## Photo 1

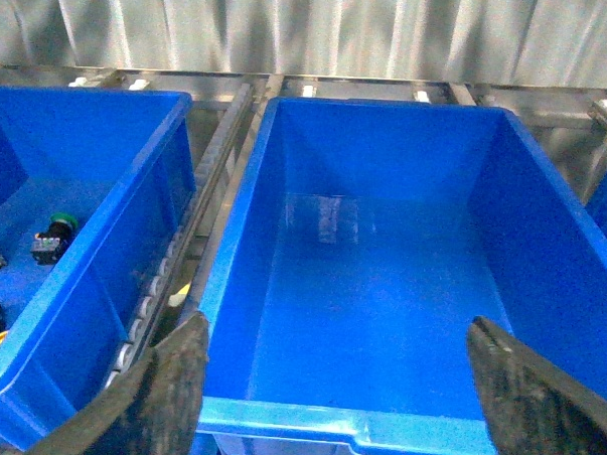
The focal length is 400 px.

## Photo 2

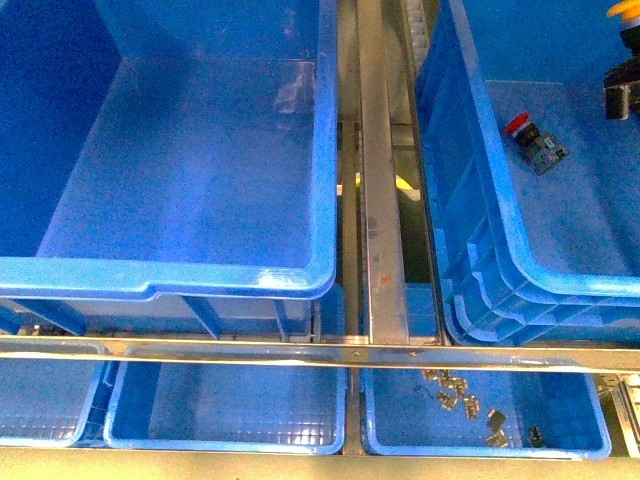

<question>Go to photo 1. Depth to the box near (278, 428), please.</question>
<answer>0.230m.</answer>
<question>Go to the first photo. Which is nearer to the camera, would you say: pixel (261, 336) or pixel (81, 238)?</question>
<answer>Pixel (81, 238).</answer>
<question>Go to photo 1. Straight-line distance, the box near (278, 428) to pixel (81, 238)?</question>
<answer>0.260m.</answer>
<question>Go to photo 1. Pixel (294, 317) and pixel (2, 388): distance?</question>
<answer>0.317m.</answer>
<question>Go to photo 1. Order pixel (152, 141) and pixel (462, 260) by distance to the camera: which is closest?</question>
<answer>Pixel (152, 141).</answer>
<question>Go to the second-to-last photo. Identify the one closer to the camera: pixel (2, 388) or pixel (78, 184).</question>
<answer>Pixel (2, 388).</answer>
